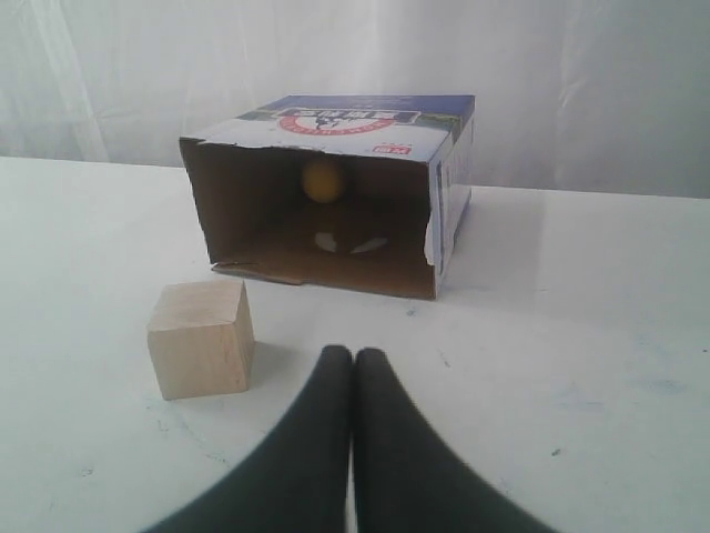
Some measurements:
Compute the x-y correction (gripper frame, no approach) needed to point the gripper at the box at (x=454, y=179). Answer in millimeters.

The gripper should go 97 mm to the right and 49 mm down.

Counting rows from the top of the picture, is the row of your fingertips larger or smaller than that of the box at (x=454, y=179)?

The row number is larger for the fingertips.

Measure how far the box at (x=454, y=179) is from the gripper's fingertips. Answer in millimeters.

400 mm, roughly.

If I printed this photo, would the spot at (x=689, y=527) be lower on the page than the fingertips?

Yes.

